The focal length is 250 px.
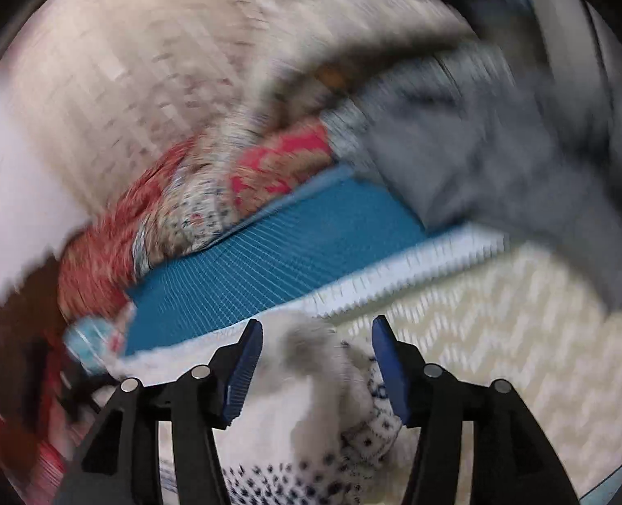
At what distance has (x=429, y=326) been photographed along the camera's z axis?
220mm

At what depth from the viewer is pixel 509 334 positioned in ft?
0.544

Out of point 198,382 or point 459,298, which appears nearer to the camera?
point 198,382

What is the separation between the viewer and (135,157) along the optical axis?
40.32 inches

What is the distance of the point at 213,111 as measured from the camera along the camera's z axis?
3.182ft

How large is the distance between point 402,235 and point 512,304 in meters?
0.171

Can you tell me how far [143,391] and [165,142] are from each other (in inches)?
51.50

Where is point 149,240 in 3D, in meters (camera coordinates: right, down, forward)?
(-0.507, -0.041, 0.668)

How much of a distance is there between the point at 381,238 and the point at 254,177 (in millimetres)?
329

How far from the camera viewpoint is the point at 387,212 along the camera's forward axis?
14.02 inches

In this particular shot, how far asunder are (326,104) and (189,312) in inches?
21.95

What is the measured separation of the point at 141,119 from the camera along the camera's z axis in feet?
2.944

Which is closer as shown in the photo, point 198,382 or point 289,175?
point 198,382

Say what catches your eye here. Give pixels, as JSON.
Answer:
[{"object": "jacket", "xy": [327, 391]}]

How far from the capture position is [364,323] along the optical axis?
26.5 cm

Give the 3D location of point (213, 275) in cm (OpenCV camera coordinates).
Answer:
(-21.8, 5.1, 52.4)

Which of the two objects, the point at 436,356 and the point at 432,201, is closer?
the point at 436,356

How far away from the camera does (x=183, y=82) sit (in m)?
0.837
